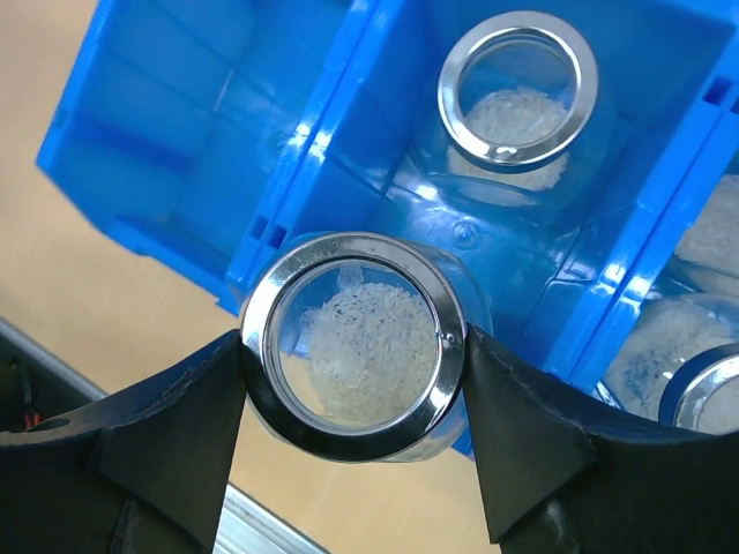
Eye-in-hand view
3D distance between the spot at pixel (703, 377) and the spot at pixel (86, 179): 13.4 inches.
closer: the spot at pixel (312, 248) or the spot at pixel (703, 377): The spot at pixel (312, 248).
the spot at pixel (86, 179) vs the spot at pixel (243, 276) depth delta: 2.2 inches.
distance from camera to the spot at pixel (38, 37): 15.6 inches.
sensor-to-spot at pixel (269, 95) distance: 13.4 inches.
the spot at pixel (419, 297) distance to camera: 5.4 inches.
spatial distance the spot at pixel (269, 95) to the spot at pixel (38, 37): 9.3 inches.
